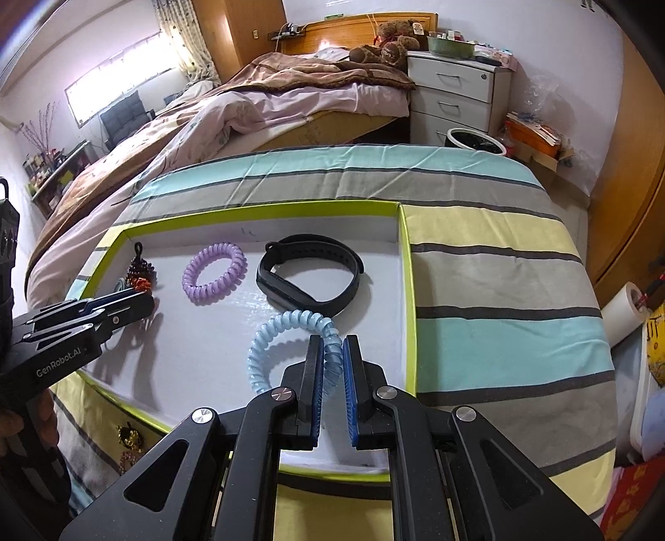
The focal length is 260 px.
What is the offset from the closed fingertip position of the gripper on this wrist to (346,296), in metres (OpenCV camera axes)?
(0.008, -0.027, 0.012)

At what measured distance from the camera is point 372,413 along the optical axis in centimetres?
7.1

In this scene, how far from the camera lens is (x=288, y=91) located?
734 millimetres

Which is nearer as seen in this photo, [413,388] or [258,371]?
[413,388]

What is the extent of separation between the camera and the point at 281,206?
171mm

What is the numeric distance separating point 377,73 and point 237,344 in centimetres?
116.1

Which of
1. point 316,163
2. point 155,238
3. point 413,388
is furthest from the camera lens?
point 316,163

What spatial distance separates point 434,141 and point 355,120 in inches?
16.52

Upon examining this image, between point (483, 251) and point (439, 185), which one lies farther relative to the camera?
point (439, 185)

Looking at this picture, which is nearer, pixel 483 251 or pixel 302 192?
pixel 483 251

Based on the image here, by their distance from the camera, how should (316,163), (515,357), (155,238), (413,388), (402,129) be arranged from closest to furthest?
(413,388)
(515,357)
(155,238)
(316,163)
(402,129)

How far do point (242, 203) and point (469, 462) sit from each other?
0.26 metres

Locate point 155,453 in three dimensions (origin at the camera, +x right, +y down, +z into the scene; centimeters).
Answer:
(-4.6, 4.6, 4.4)

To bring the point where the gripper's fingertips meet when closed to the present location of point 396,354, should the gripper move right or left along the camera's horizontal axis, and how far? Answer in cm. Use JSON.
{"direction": "right", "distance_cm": 3.4}

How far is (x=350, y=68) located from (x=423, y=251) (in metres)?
1.19

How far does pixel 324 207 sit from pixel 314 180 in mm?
89

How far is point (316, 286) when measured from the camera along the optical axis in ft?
0.53

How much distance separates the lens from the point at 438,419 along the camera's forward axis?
66 millimetres

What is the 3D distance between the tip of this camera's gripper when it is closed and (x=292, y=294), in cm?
3.7

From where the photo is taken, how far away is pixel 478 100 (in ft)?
2.29

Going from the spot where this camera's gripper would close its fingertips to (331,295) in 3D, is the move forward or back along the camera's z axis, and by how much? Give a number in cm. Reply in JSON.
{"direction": "forward", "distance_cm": 2.8}

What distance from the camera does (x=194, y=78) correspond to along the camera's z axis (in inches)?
66.98

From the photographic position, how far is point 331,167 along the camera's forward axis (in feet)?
0.82

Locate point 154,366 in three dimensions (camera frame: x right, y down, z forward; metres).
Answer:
(-0.123, 0.061, 0.141)

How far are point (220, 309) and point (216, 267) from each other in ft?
0.13

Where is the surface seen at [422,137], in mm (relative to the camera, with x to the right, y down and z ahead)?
(440, -675, 1030)

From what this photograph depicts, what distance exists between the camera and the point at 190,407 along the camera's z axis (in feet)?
0.40
